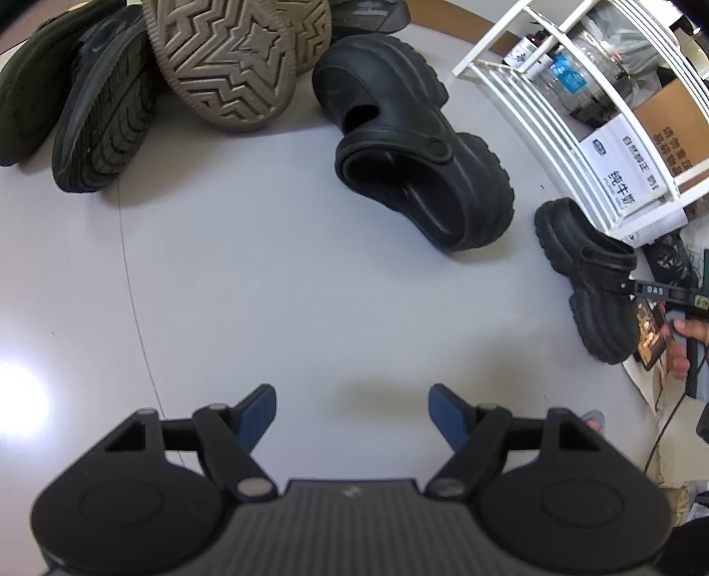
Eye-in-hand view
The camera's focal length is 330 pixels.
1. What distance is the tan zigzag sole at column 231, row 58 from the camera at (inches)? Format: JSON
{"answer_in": 7.8}
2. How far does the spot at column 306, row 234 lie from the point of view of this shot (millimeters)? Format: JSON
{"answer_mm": 276}
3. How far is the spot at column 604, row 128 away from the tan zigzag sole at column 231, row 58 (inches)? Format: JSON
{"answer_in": 29.3}
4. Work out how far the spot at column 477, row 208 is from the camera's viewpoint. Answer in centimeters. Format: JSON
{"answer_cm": 25.0}
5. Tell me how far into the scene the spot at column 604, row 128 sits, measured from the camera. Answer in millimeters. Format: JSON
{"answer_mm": 477}
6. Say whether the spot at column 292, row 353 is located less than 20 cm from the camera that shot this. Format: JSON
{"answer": false}
